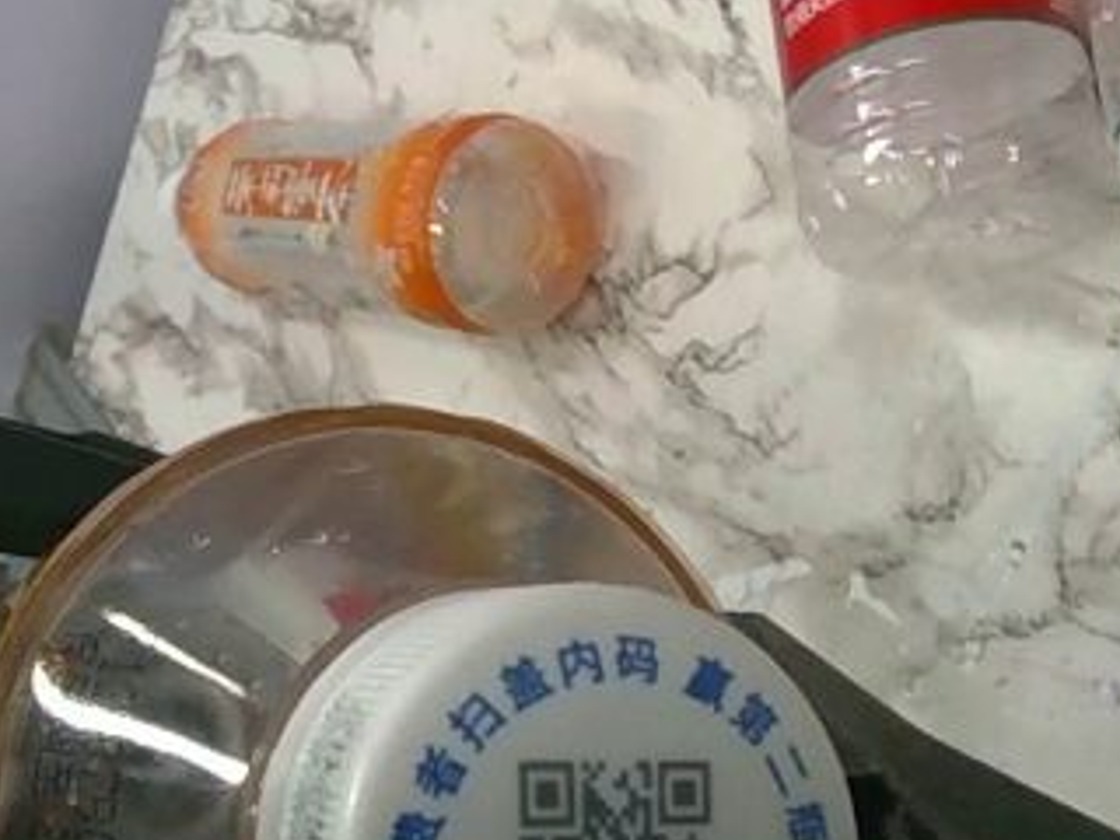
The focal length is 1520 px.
object width the orange bottle seen at <432, 222>:
5 cm.
range to the orange bottle seen at <432, 222>:
43 cm.
